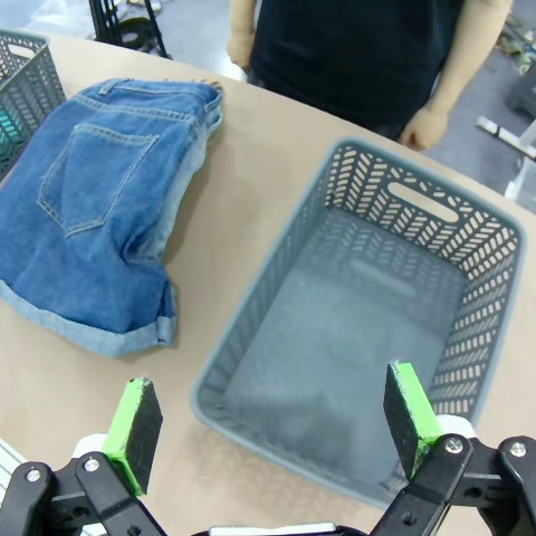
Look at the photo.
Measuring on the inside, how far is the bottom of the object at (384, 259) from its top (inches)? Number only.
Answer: 5
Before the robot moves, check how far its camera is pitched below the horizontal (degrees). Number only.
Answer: 68
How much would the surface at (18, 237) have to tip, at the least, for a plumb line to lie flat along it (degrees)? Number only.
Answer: 67
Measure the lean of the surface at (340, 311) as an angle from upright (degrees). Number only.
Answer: 89
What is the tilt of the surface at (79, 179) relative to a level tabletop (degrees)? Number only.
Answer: 3
